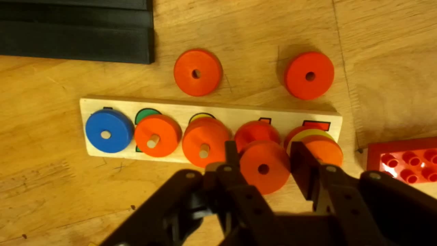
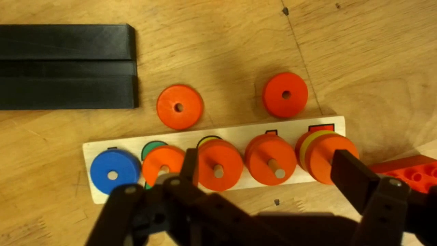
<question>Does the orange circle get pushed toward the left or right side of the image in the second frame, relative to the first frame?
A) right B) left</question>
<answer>A</answer>
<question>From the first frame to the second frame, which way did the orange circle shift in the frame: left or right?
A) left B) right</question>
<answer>B</answer>
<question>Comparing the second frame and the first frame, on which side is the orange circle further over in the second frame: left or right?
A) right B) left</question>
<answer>A</answer>
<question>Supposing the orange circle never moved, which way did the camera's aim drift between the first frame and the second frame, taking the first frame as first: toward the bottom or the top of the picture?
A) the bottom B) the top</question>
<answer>B</answer>
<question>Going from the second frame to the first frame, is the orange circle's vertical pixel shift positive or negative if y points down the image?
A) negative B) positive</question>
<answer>A</answer>
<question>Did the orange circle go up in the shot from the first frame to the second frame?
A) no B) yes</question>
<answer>A</answer>
